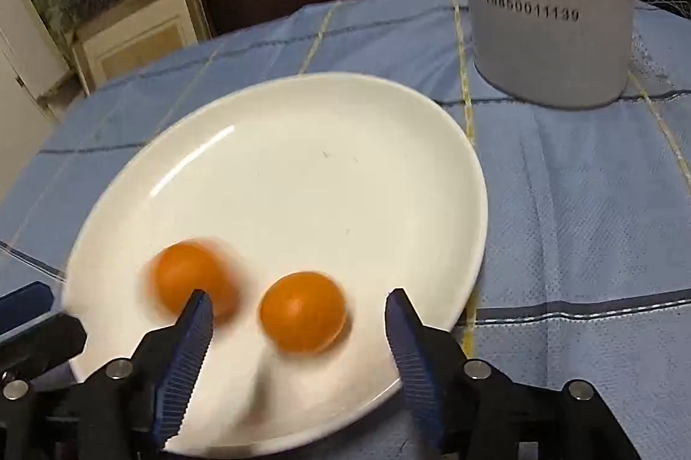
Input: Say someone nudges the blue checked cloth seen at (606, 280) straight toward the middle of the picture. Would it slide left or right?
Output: left
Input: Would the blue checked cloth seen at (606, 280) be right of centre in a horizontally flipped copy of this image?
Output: no
